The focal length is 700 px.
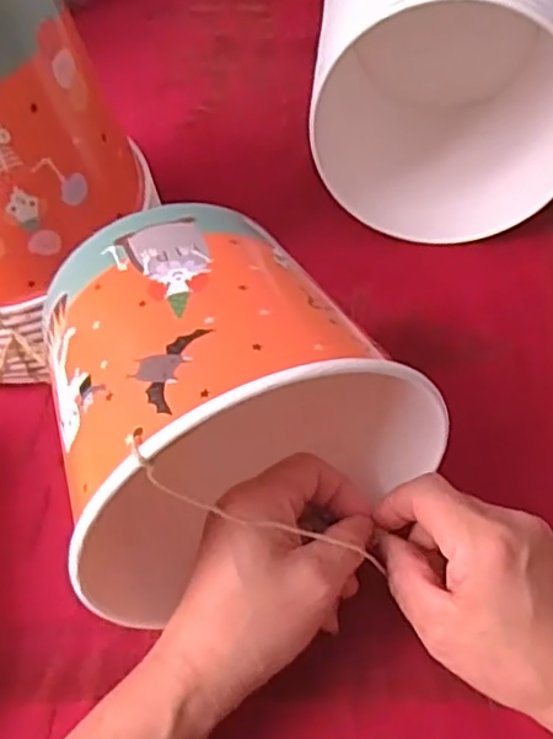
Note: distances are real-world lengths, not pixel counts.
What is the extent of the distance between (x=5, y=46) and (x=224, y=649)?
28.1 cm

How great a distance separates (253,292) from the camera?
0.934ft

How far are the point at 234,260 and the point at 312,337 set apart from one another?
6.0 centimetres

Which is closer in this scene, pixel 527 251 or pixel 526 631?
pixel 526 631

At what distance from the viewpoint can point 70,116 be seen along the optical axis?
0.362 m

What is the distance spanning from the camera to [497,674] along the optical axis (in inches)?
10.73

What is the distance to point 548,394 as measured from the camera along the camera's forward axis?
408 mm

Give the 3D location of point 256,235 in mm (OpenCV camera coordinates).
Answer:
(-8, -62, 341)

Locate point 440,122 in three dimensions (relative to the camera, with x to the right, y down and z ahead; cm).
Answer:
(11.7, -17.1, 49.2)

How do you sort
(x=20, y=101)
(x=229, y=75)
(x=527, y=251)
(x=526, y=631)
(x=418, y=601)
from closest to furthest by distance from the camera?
(x=526, y=631), (x=418, y=601), (x=20, y=101), (x=527, y=251), (x=229, y=75)

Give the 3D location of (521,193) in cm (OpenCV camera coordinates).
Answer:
(16.4, -11.6, 45.6)

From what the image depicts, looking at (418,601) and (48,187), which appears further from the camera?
(48,187)

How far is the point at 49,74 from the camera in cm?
34.6

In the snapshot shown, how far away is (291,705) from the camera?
32.5 centimetres

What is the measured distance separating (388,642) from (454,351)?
0.622 ft

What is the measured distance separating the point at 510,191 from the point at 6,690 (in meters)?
0.412

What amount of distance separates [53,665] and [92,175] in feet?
0.807

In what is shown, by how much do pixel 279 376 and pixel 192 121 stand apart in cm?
39.3

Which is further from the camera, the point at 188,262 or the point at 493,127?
the point at 493,127

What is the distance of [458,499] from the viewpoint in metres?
0.297

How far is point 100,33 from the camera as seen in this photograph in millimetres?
641

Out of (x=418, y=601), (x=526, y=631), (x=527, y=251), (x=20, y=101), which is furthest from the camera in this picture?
(x=527, y=251)

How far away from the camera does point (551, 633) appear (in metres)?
0.267
